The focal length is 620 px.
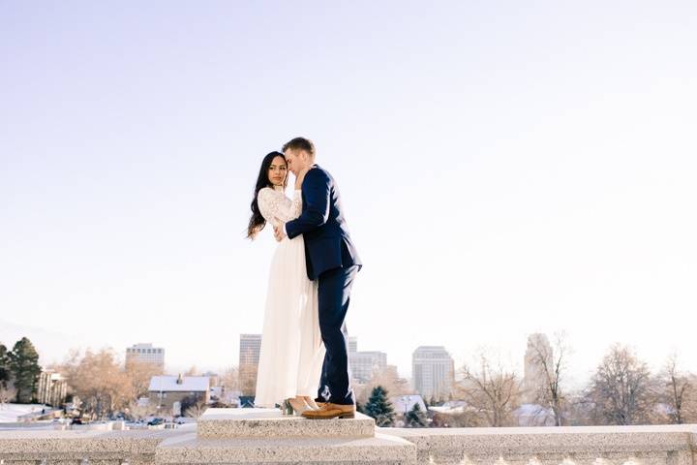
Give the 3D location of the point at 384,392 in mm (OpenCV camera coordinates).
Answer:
(3140, 13856, 53531)

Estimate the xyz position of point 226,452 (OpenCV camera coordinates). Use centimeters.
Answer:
(-72, 129, 364)

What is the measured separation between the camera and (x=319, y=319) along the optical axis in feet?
14.6

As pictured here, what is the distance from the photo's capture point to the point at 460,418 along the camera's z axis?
168ft

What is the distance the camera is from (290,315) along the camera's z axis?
4.52 meters

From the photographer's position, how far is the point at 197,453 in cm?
362

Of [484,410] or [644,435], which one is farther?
[484,410]

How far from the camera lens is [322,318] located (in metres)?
4.43

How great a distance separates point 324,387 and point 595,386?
4429cm

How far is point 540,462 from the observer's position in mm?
4414

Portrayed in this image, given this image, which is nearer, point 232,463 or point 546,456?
point 232,463

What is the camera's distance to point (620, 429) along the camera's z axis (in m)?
4.64

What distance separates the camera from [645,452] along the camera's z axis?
456cm

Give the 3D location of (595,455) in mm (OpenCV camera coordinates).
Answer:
(1786, 1611, 4469)

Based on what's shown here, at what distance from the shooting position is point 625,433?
179 inches

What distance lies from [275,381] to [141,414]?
81481 mm

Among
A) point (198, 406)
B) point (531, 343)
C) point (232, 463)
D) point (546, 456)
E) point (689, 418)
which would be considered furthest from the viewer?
point (198, 406)

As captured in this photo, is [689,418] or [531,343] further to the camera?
[531,343]

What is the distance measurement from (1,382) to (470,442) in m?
80.7

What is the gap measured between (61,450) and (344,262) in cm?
225

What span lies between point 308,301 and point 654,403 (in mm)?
44651

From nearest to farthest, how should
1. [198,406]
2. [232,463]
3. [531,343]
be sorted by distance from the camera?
1. [232,463]
2. [531,343]
3. [198,406]

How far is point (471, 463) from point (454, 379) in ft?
177
